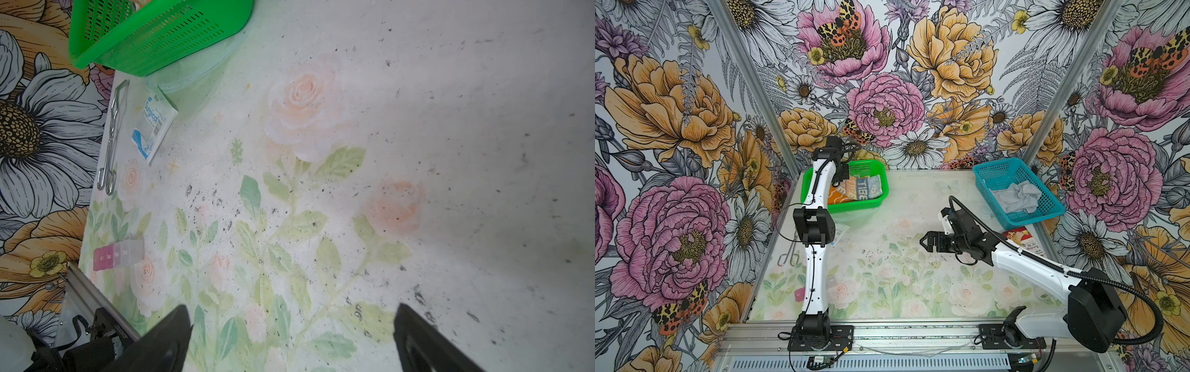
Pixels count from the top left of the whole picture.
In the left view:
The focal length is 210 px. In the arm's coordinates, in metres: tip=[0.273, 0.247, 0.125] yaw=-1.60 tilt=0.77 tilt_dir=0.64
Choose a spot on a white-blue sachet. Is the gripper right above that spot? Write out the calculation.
White-blue sachet: pixel (155, 125)
Where the gripper would land: (353, 267)
Gap right in the picture: about -0.341 m
Gap up in the picture: about 0.198 m
Picture right, in the arm's axes = (cos(yaw), sin(yaw)) = (cos(-1.60), sin(-1.60)) = (-0.029, -1.000)
Picture up, in the arm's axes = (-sin(yaw), cos(yaw)) = (1.000, -0.029)
Move = gap right * picture right + gap up * picture up = -0.341 * (-0.029, -1.000) + 0.198 * (1.000, -0.029) = (0.208, 0.335) m
New position = tip + move = (0.273, 0.247) + (0.208, 0.335) = (0.481, 0.582) m
Distance to move = sqrt(0.208^2 + 0.335^2) = 0.394 m
Lined up (within 0.02 m)? 0.394 >= 0.02, so no
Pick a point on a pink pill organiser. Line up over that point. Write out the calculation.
Pink pill organiser: pixel (118, 254)
Where the gripper would land: (353, 267)
Gap right in the picture: about -0.400 m
Gap up in the picture: about -0.015 m (measured parallel to the ground, though from here the point appears above the landing spot)
Picture right, in the arm's axes = (cos(yaw), sin(yaw)) = (cos(-1.60), sin(-1.60)) = (-0.029, -1.000)
Picture up, in the arm's axes = (-sin(yaw), cos(yaw)) = (1.000, -0.029)
Move = gap right * picture right + gap up * picture up = -0.400 * (-0.029, -1.000) + (-0.015) * (1.000, -0.029) = (-0.003, 0.400) m
New position = tip + move = (0.273, 0.247) + (-0.003, 0.400) = (0.270, 0.647) m
Distance to move = sqrt((-0.003)^2 + 0.400^2) = 0.400 m
Lined up already (within 0.02 m)? 0.400 >= 0.02, so no
